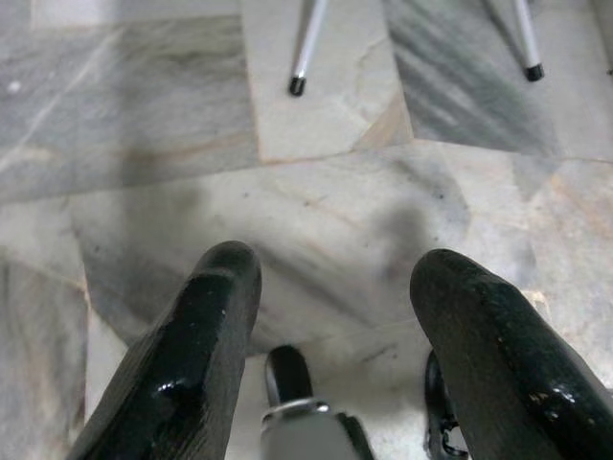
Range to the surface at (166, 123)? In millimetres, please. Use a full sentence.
The surface at (166, 123) sits 694 millimetres from the camera.

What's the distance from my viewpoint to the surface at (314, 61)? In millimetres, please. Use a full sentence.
The z-distance from the camera to the surface at (314, 61) is 747 millimetres.

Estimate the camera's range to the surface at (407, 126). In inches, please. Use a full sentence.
Seen from the camera, the surface at (407, 126) lies at a depth of 29.6 inches.

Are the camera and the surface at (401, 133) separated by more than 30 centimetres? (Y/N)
Y.

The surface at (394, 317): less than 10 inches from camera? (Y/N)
N.

